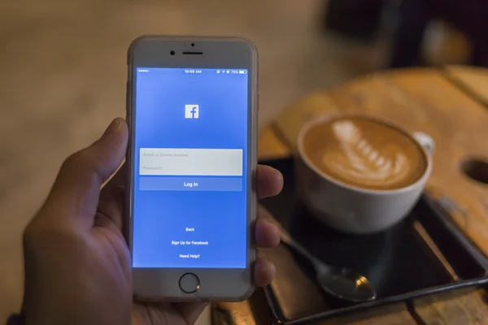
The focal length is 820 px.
Looking at the white coffee cup, how wide is it, in metres? Format: JSON
Answer: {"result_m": 0.097}
Can you measure the white coffee cup near 357,199 to the metal spoon near 333,275, in metres? Format: JSON
Answer: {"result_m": 0.061}
